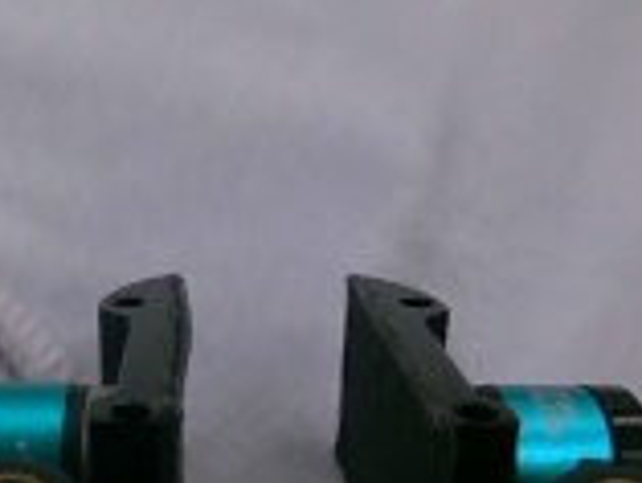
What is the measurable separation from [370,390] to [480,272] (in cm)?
5.8

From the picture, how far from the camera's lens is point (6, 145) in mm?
131

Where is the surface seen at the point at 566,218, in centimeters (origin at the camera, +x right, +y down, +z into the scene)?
(4.2, -0.4, 16.5)

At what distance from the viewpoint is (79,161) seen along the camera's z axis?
134 millimetres

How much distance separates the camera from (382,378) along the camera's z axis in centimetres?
8.9

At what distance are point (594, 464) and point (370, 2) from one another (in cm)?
12.8

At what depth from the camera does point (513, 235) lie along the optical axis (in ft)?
0.51

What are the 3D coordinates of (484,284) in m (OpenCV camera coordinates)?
(0.025, 0.007, 0.143)

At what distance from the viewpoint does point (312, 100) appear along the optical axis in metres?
0.16

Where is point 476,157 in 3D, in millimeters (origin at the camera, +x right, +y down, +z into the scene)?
(27, -15, 169)

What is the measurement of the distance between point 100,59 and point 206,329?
0.202 ft

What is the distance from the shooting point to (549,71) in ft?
0.62

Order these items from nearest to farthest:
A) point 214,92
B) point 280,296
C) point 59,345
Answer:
1. point 59,345
2. point 280,296
3. point 214,92

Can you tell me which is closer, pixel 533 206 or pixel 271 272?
pixel 271 272

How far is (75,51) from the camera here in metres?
0.15

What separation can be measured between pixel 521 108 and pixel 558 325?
0.05m

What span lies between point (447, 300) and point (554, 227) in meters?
0.04

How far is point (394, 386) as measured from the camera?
8.5 centimetres

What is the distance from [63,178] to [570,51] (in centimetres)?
11.4

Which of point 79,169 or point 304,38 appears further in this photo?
point 304,38

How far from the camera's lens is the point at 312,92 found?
16.6 cm

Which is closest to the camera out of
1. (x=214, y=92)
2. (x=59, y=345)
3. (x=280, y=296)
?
(x=59, y=345)

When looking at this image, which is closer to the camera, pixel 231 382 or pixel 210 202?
pixel 231 382
